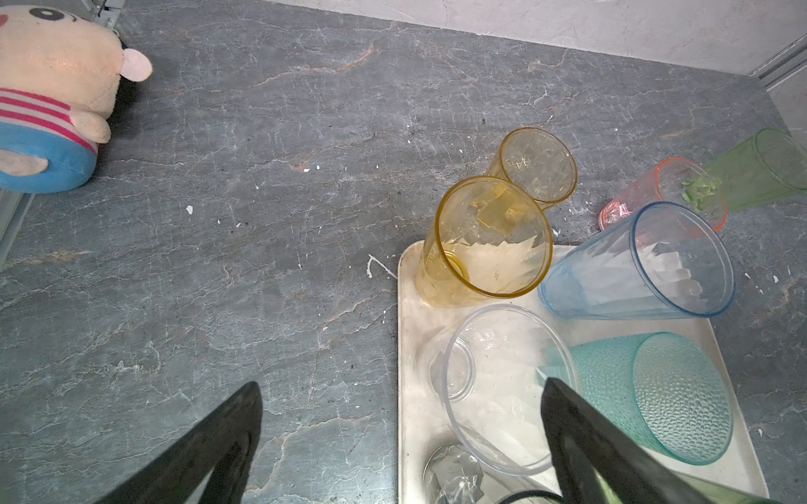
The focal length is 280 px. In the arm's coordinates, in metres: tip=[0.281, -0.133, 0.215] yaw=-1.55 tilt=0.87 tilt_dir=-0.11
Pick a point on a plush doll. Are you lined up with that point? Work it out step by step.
Plush doll: at (85, 67)
Where the gripper would land if it went straight down: (369, 379)
Offset right in the image ≈ -0.286 m
Offset up in the image ≈ 0.261 m
Image right, in the arm's axes = (cos(yaw), sin(yaw)) = (cos(-1.55), sin(-1.55)) = (0.021, -1.000)
Image up, in the arm's axes = (-sin(yaw), cos(yaw)) = (1.000, 0.021)
Move = offset right × image right + offset up × image up = -0.286 × (0.021, -1.000) + 0.261 × (1.000, 0.021) = (0.255, 0.291) m
New position = tip + move = (0.281, -0.133) + (0.255, 0.291) = (0.536, 0.158) m
Length of the move = √(0.255² + 0.291²) = 0.387 m
Lined up (within 0.02 m)? 0.387 ≥ 0.02, so no
